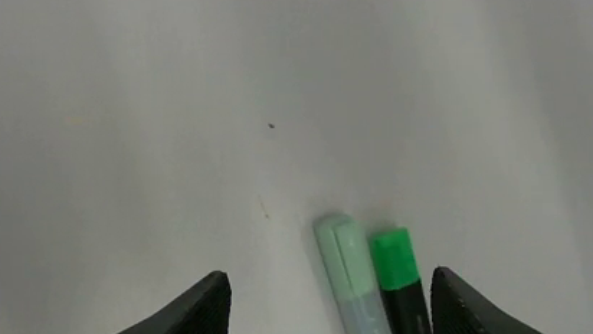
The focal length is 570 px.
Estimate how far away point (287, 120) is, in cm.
31.8
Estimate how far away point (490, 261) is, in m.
0.405
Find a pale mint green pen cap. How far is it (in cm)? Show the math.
Pixel: (341, 241)
Endpoints: (334, 215), (359, 297)
Size in the image = √((359 - 334)² + (297 - 215)²) = 86 px
Physical size ≈ 4.9 cm
Distance = focal length · physical size / size in the image = 570 · 4.9 / 86 = 32.5 cm
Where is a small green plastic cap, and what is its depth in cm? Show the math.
Pixel: (392, 251)
Endpoints: (387, 232), (401, 286)
Size in the image = √((401 - 387)² + (286 - 232)²) = 56 px
Physical size ≈ 3.3 cm
Distance = focal length · physical size / size in the image = 570 · 3.3 / 56 = 33.6 cm
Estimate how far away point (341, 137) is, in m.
0.339
